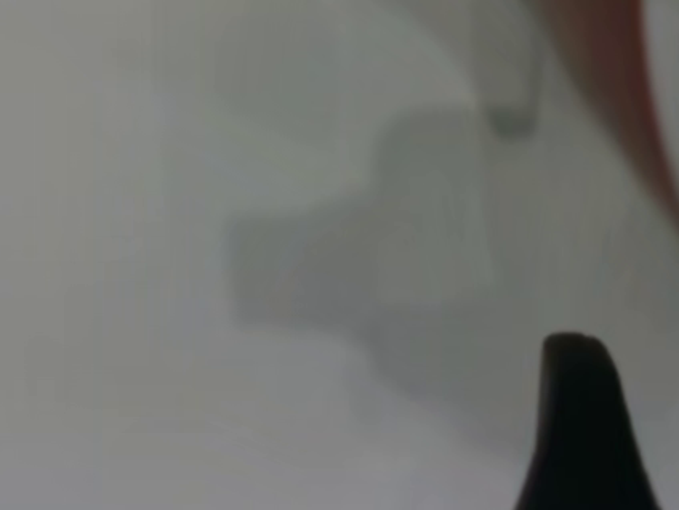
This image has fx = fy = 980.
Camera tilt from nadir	30°
